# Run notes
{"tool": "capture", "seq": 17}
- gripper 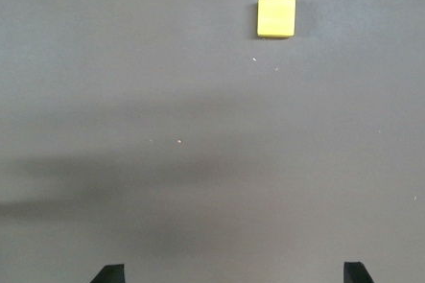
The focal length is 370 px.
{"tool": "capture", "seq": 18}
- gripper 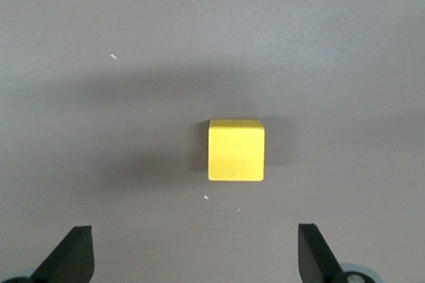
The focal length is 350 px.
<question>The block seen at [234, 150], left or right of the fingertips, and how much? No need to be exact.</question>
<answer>3 centimetres to the right</answer>
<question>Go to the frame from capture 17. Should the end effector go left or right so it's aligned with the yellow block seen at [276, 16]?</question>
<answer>Right</answer>
